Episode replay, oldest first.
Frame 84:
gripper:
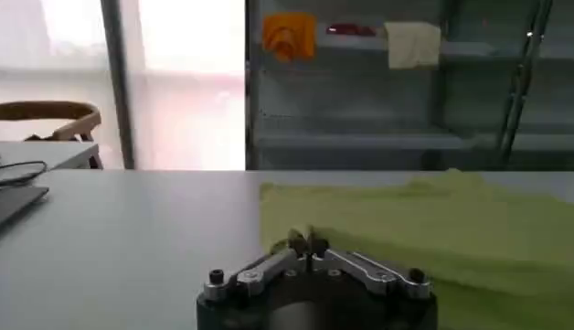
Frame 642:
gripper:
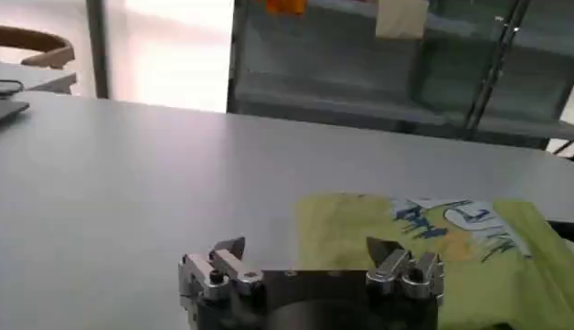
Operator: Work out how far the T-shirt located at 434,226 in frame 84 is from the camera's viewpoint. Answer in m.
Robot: 0.41
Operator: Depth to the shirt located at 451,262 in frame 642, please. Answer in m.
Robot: 0.23
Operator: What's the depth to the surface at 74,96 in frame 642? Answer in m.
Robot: 0.56
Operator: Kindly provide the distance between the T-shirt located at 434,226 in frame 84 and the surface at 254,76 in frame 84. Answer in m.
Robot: 1.16
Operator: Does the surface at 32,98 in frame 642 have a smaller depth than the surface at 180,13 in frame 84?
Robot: yes
